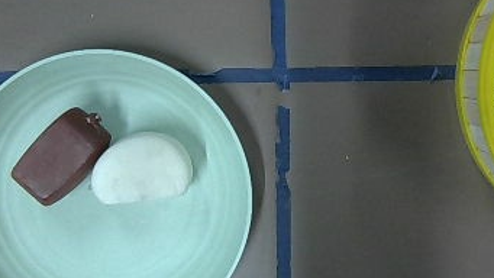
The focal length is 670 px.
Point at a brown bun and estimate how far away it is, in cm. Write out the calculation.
Pixel: (61, 158)
Edge pixels: (28, 191), (99, 119)
Apparent span = √((99 - 28)² + (191 - 119)²) = 101 px
Actual span ≈ 6.4 cm
Distance = focal length · actual span / apparent span = 670 · 6.4 / 101 = 42.5 cm
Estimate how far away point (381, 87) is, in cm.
46.8
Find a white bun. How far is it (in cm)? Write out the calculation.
Pixel: (142, 168)
Edge pixels: (93, 172), (191, 162)
Apparent span = √((191 - 93)² + (172 - 162)²) = 99 px
Actual span ≈ 6.3 cm
Distance = focal length · actual span / apparent span = 670 · 6.3 / 99 = 42.6 cm
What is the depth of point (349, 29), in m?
0.465
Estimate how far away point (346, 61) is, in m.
0.467
